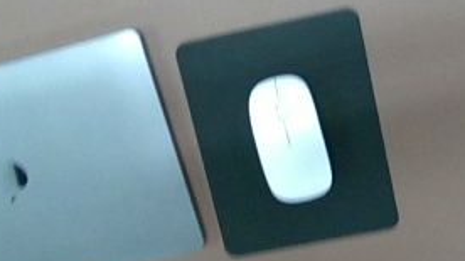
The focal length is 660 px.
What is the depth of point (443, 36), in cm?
56.1
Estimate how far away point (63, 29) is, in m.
0.575
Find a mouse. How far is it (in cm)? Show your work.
Pixel: (283, 120)
Edge pixels: (272, 76), (305, 201)
Size in pixels = √((305 - 272)² + (201 - 76)²) = 129 px
True size ≈ 11.4 cm
Distance = focal length · true size / size in pixels = 660 · 11.4 / 129 = 58.3 cm
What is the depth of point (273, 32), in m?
0.567
